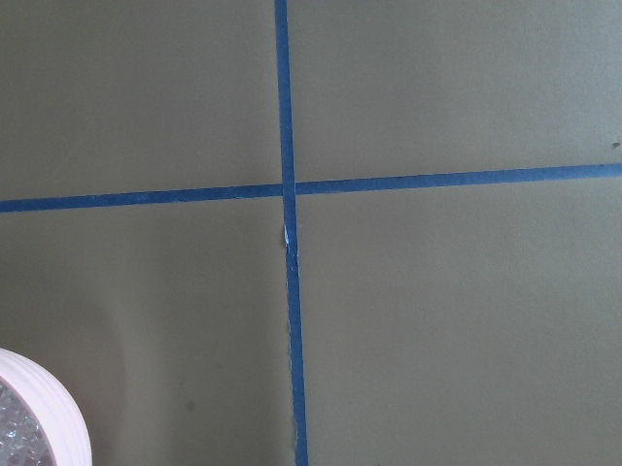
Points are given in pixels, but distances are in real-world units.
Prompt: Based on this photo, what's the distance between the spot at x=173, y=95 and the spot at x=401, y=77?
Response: 18.8 cm

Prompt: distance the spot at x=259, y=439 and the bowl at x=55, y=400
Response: 15.1 cm

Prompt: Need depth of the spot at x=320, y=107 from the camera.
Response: 36.6 cm

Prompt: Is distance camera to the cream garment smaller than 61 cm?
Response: can't see any cream garment

